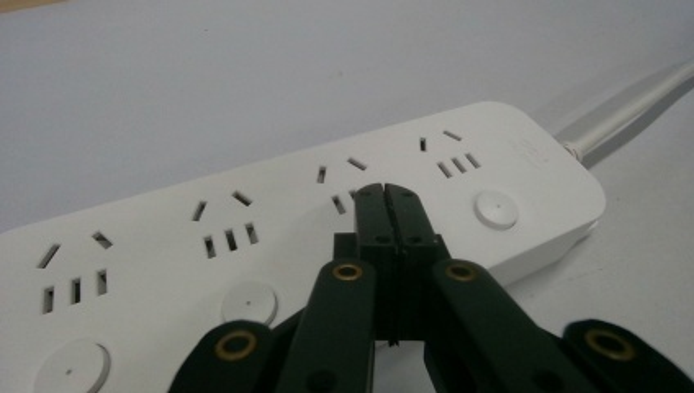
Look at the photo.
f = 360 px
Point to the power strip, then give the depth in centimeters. (270,238), 11.0 centimetres
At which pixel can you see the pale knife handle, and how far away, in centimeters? No pale knife handle in view, so I can't say.
